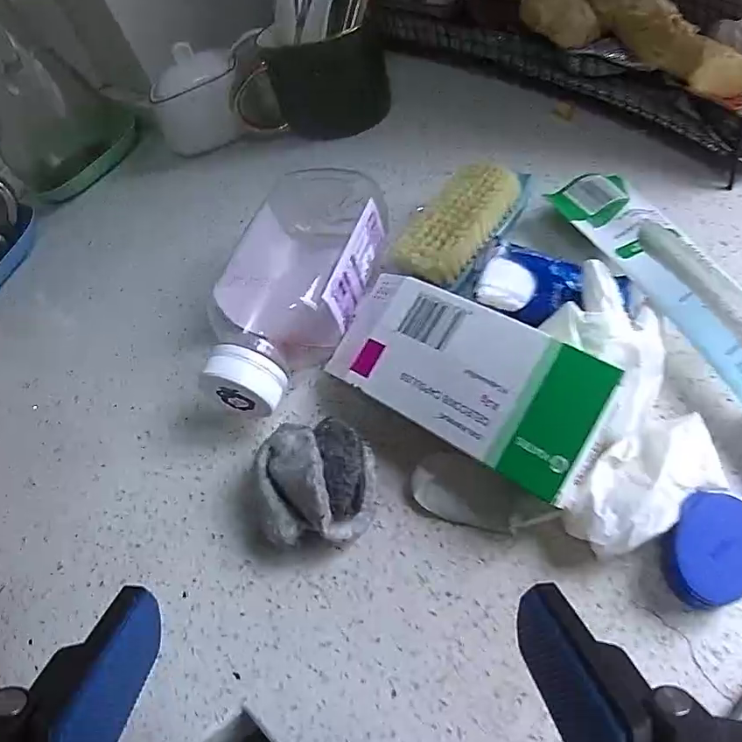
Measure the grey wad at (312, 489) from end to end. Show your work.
True size ≈ 4.5 cm
Opposite edges: (309, 424), (315, 537)
Apparent size = sqrt((315 - 309)^2 + (537 - 424)^2) = 113 px
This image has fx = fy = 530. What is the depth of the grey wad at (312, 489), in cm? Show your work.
Distance = focal length * true size / apparent size = 530 * 4.5 / 113 = 21.1 cm
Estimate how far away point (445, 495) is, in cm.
21.3
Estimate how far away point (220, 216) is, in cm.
33.9
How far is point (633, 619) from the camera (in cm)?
17.9
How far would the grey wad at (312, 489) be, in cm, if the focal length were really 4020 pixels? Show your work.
Distance = focal length * true size / apparent size = 4020 * 4.5 / 113 = 160.1 cm
